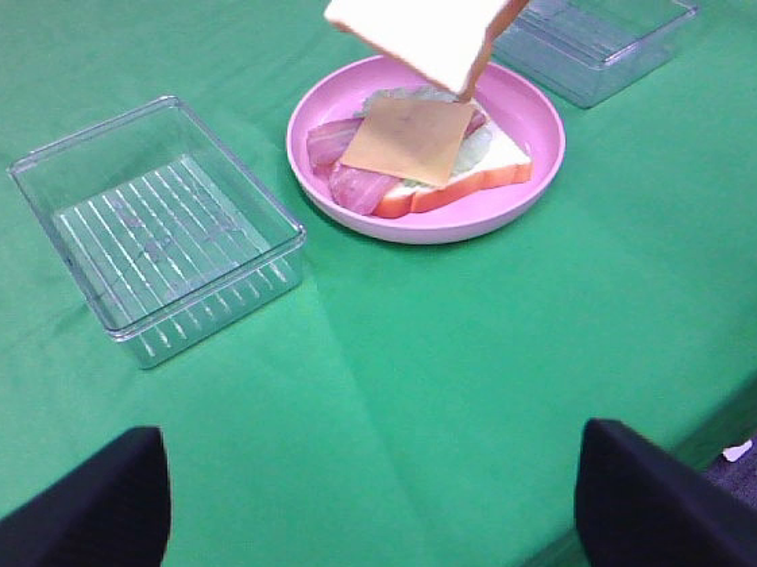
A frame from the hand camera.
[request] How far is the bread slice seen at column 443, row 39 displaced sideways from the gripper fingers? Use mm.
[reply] 47 mm right
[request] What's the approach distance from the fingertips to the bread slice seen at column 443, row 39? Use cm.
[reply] 31.5 cm
